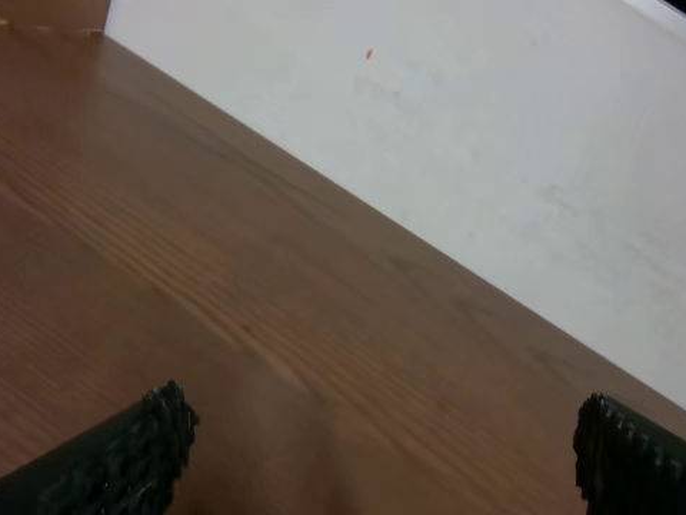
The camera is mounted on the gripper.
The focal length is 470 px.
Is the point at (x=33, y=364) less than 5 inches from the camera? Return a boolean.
false
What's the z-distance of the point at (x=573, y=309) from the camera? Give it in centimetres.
around 58.7 centimetres
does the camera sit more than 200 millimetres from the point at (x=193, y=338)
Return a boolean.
true
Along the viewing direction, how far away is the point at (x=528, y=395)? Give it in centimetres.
around 44.5 centimetres
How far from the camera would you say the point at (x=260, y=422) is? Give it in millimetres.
around 293 millimetres
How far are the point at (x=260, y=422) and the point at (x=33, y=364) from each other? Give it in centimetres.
around 12.7 centimetres
